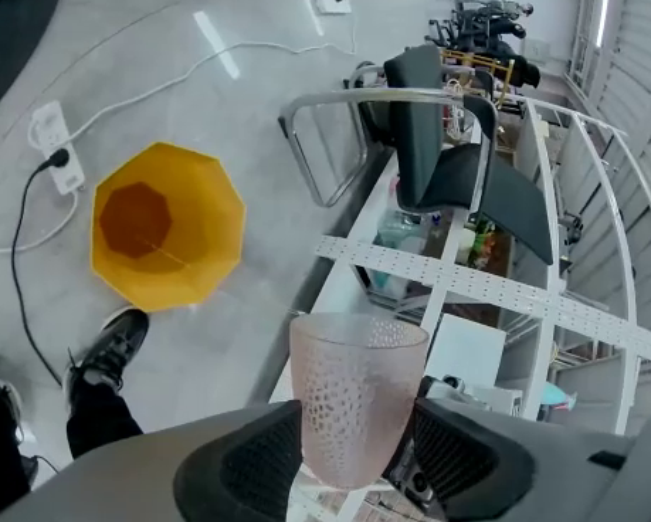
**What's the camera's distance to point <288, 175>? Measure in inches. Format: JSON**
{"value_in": 31.3}

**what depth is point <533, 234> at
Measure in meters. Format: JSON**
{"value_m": 0.556}

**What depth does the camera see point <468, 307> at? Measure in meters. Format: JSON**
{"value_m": 1.179}

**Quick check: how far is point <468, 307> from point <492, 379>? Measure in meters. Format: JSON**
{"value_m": 0.771}

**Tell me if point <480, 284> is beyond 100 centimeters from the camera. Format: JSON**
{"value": false}

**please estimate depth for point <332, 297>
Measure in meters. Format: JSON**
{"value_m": 0.884}

